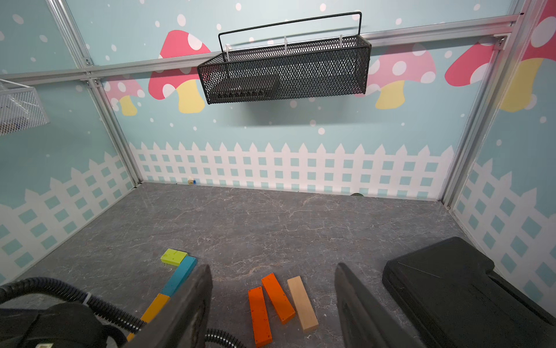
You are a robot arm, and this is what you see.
forward TCP travel left to the orange block at (281, 302): 170 millimetres.
EE-frame vertical error the orange block at (281, 302): 302 millimetres down.
the orange block at (281, 302) offset left or right of the jaws: 14 millimetres to the right.
